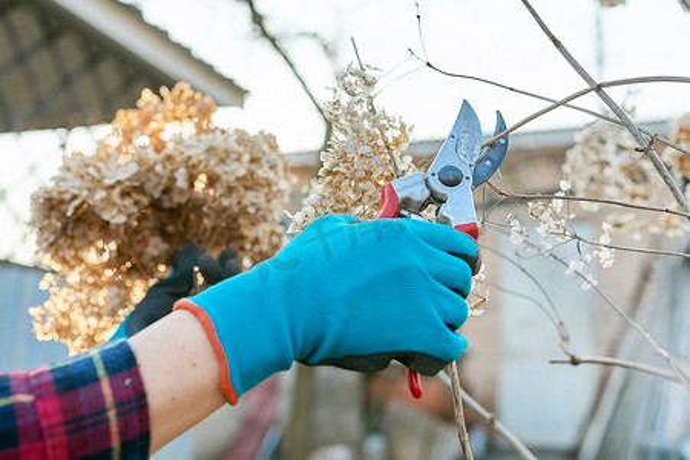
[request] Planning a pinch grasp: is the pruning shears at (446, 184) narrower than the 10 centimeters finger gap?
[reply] yes
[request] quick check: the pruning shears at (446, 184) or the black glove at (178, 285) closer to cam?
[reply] the pruning shears
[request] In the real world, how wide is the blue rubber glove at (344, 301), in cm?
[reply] around 9.5 centimeters
